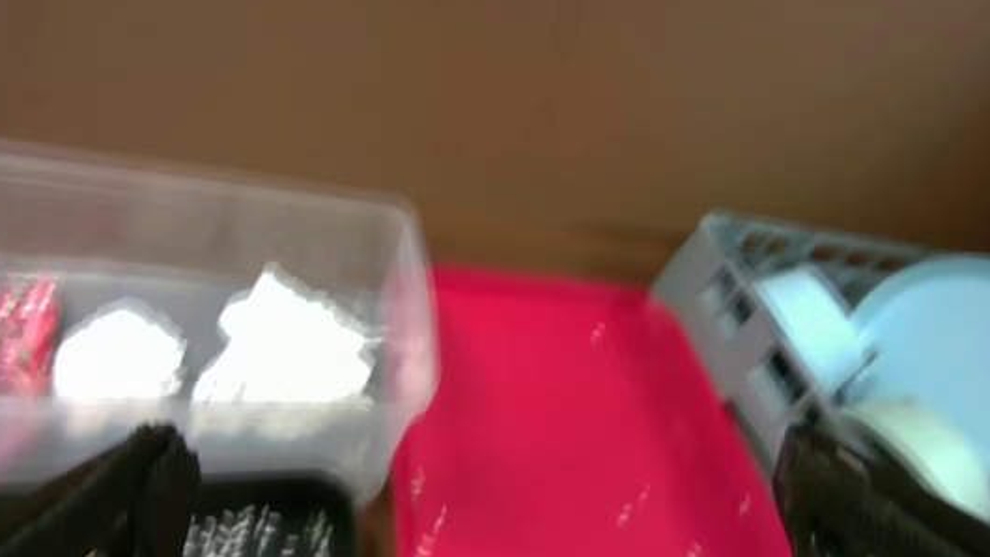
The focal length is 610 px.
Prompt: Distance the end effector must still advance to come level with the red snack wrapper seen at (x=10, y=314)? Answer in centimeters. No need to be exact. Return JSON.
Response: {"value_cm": 27}

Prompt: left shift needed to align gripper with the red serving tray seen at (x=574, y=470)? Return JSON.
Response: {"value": false}

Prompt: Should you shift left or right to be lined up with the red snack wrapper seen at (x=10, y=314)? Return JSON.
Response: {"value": "left"}

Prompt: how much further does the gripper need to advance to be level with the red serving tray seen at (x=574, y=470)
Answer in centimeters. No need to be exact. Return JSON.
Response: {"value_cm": 26}

